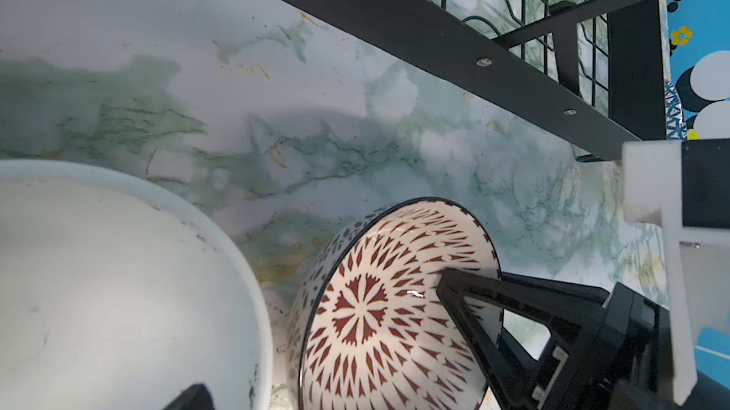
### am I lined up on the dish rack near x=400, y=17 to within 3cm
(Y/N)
N.

